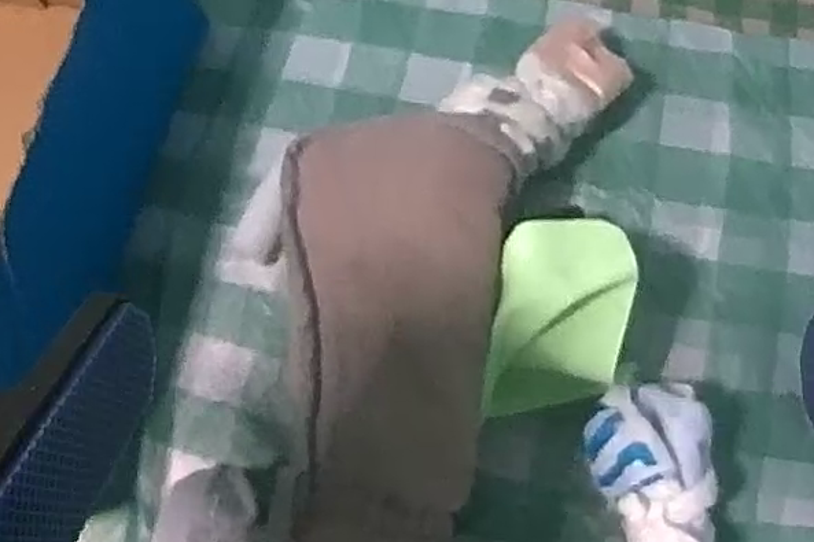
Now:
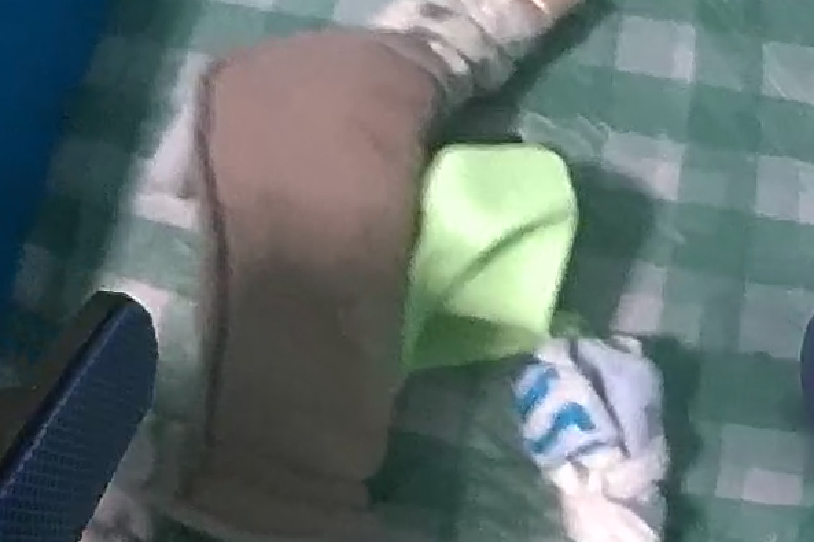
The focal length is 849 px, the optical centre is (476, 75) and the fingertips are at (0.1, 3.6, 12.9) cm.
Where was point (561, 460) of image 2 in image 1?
[627, 491]
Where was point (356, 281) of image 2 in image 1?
[441, 340]
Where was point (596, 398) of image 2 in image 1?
[656, 437]
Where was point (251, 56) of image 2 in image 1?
[334, 136]
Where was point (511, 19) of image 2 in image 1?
[570, 103]
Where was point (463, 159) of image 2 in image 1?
[537, 232]
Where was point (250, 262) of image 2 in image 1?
[341, 323]
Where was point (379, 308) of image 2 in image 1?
[462, 362]
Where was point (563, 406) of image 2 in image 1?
[628, 445]
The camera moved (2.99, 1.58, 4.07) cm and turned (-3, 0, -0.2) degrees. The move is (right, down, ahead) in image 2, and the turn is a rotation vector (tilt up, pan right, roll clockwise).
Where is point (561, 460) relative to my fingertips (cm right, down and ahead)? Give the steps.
Match in image 1: (627, 491)
Lens distortion: too large to triangulate
Depth ≈ 27.3 cm
Right of the camera ≈ 3.0 cm
Down from the camera ≈ 13.4 cm
Offset = (right, down, depth) - fingertips = (3.0, 13.4, 27.3) - (0.1, 3.6, 12.9) = (2.9, 9.8, 14.4) cm
Would the fingertips close on that exact spot? no
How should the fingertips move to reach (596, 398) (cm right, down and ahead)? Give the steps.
Match in image 1: (656, 437)
Lens distortion: too large to triangulate
Depth ≈ 27.5 cm
Right of the camera ≈ 4.1 cm
Down from the camera ≈ 11.1 cm
Offset = (right, down, depth) - fingertips = (4.1, 11.1, 27.5) - (0.1, 3.6, 12.9) = (4.0, 7.5, 14.6) cm
Would the fingertips close on that exact spot? no
